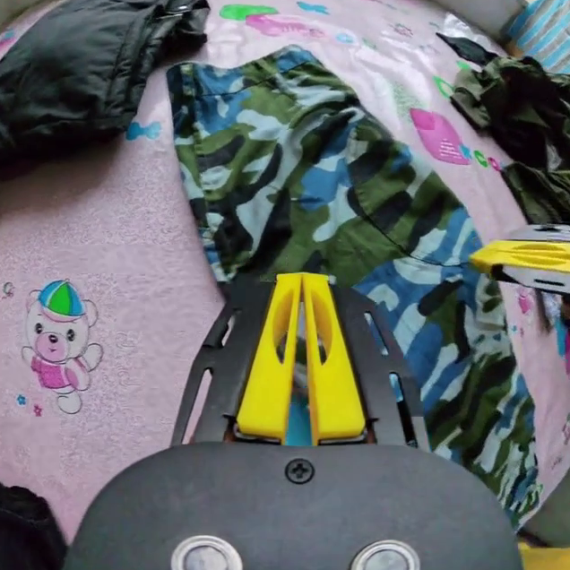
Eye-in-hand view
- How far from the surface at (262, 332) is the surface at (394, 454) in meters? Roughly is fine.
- roughly 0.06 meters
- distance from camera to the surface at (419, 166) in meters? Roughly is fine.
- 0.28 meters or so.
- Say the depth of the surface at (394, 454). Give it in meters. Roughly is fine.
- The depth is 0.05 meters.
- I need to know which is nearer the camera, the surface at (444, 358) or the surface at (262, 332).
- Looks like the surface at (262, 332).
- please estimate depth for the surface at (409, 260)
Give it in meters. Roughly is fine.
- Maybe 0.28 meters.
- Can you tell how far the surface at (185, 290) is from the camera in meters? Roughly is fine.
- Roughly 0.25 meters.
